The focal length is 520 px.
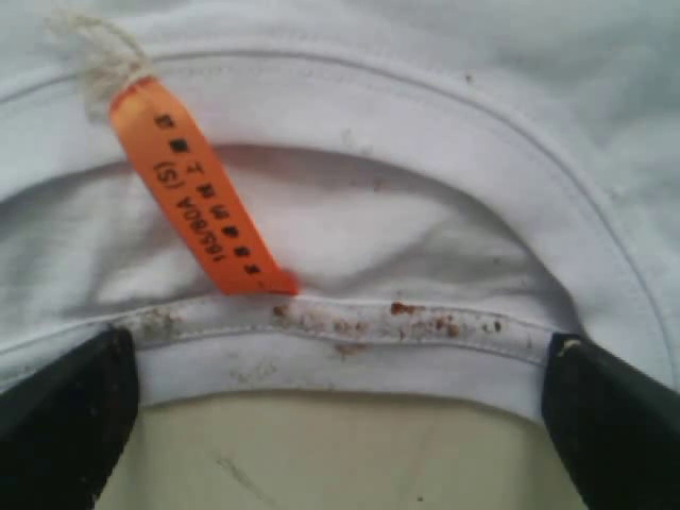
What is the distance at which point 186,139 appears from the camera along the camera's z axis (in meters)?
0.095

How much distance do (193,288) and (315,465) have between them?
0.057 m

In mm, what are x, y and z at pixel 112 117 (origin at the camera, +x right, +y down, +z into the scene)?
(-40, -20, 92)

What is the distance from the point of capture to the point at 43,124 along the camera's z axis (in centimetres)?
10.4

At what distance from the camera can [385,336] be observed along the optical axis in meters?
0.120

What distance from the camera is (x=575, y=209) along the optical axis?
11.5cm

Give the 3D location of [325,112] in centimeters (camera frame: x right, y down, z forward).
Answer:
(-0.2, -2.4, 10.5)

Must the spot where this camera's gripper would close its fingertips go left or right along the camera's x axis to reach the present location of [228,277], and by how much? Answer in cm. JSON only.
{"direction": "left", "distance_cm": 2.4}

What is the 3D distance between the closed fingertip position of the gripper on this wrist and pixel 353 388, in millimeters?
10

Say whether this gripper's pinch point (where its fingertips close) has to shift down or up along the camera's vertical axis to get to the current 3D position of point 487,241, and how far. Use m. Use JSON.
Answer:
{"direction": "up", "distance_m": 0.030}

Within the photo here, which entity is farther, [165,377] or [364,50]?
[165,377]

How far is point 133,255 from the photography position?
0.113 meters

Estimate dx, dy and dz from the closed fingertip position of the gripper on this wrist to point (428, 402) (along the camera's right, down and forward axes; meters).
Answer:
(0.021, 0.011, 0.012)

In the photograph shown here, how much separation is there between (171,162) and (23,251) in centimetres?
4.4

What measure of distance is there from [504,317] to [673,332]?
0.039m

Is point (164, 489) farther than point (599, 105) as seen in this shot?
Yes

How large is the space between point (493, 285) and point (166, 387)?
0.081 metres

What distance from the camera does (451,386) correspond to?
0.128 metres

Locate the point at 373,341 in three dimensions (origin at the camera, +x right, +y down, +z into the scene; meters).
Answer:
(0.008, 0.025, 0.121)

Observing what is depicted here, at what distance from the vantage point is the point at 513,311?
12.4 centimetres

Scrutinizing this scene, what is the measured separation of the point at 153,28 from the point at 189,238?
4.1 cm

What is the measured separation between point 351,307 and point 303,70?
0.052 meters

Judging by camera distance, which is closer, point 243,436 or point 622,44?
point 622,44

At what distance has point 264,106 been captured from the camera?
4.11 inches

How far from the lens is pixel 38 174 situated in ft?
0.344
